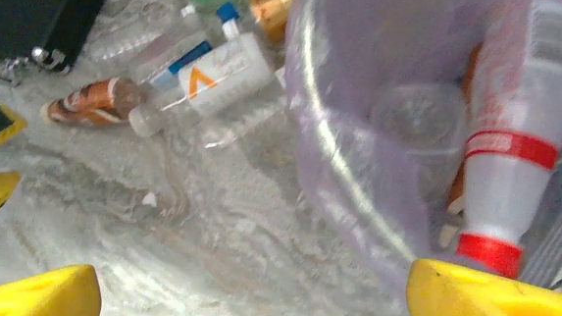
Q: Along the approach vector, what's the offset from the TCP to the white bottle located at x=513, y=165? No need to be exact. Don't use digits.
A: One hundred five millimetres.
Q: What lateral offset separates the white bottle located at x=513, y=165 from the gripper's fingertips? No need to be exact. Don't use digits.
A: Right: one hundred thirty-nine millimetres.
